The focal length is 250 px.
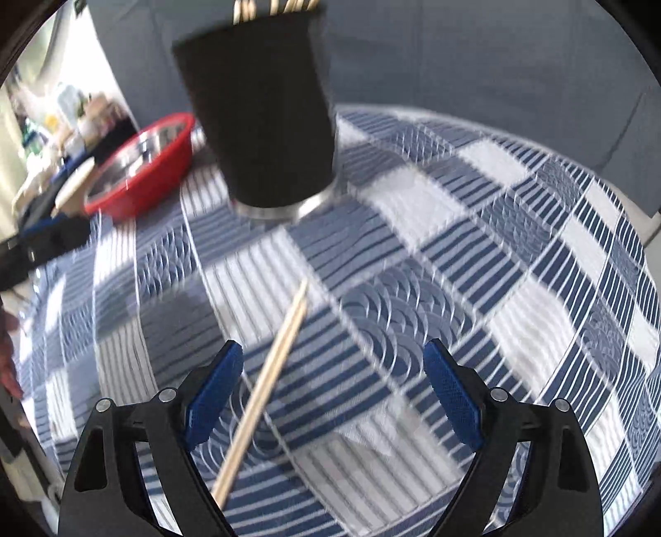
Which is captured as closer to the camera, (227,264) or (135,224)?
(227,264)

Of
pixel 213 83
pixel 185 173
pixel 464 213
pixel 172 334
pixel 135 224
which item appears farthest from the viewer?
pixel 185 173

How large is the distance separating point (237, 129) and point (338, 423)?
0.613 feet

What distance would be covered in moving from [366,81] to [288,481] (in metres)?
0.413

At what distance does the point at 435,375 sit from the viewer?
0.312ft

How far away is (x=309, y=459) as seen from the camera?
0.386 feet

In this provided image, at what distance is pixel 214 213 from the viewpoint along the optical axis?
0.727 feet

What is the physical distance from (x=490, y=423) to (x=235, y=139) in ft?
0.634

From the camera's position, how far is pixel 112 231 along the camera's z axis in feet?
0.777

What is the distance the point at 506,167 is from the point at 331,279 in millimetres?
250

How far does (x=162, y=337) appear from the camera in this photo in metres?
0.162

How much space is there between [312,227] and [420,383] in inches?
5.44

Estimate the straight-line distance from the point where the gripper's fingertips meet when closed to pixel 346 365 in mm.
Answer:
25

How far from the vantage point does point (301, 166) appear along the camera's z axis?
0.169m

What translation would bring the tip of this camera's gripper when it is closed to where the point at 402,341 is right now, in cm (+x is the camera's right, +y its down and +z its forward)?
(4.4, 0.4, 1.9)

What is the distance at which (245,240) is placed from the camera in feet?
0.655

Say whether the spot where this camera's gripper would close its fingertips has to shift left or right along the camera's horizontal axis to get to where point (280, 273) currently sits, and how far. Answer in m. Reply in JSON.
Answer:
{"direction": "left", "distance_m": 0.036}

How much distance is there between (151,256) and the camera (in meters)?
0.204

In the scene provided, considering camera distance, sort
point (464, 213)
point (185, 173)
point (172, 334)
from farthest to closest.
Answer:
point (185, 173)
point (464, 213)
point (172, 334)

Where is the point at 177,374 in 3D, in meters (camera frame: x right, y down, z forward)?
(-0.107, 0.070, 0.147)

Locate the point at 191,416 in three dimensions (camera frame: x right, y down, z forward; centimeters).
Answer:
(-4.2, 4.3, 6.1)

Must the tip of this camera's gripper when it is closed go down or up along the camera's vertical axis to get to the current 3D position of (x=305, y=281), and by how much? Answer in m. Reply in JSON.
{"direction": "up", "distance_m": 0.032}

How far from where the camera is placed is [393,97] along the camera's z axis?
27.5cm

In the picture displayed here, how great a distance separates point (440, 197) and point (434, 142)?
0.328 ft

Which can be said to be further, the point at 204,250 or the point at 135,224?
the point at 135,224

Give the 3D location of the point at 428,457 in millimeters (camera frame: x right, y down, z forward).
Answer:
(57, 104, 111)
